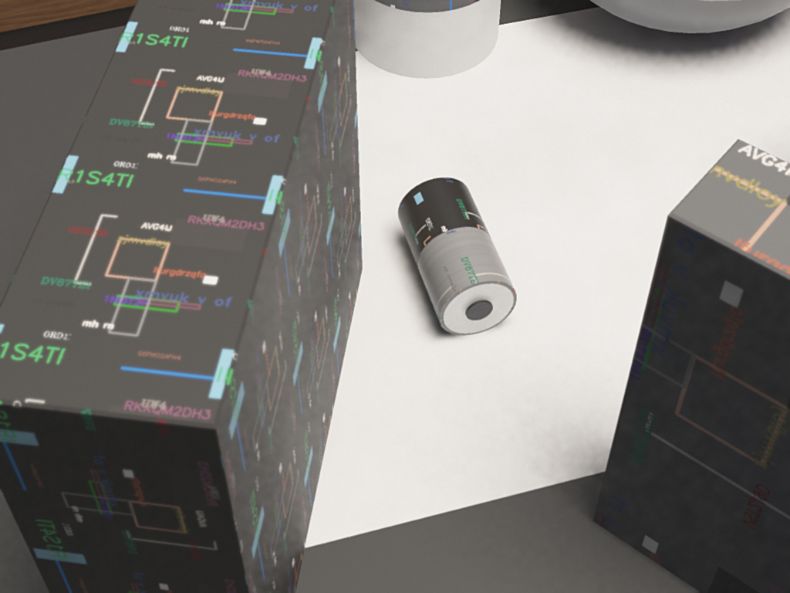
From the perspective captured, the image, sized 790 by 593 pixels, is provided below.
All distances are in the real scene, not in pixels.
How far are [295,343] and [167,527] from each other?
7.7 centimetres

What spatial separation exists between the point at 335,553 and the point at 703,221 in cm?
19.3

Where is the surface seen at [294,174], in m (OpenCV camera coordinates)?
(-0.028, -0.034, 0.342)

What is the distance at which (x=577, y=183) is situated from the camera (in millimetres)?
561

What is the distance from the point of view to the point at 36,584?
1.419 ft

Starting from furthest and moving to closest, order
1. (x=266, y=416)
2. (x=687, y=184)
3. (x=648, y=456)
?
(x=687, y=184) → (x=648, y=456) → (x=266, y=416)

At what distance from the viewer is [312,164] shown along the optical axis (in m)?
0.371

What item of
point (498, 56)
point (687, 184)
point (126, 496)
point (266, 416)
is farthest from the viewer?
point (498, 56)

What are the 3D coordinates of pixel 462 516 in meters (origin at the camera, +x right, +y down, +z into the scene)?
(0.025, 0.081, 0.450)

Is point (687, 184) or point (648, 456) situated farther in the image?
point (687, 184)

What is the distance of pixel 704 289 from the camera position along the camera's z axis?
33.2 centimetres

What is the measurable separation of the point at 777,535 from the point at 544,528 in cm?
9.4

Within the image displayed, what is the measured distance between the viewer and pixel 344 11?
0.401 meters

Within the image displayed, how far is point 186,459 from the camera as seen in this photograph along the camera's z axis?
29.0cm

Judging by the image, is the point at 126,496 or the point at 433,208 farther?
the point at 433,208

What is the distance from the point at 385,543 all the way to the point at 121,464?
16.6 centimetres

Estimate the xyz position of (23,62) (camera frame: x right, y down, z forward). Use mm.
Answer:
(-188, -119, 618)

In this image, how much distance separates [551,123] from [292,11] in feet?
0.776

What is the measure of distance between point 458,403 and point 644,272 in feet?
0.351

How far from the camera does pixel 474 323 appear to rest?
1.633 feet

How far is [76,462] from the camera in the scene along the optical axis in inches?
11.76

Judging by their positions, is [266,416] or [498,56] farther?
[498,56]

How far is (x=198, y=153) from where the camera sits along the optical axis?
336 mm
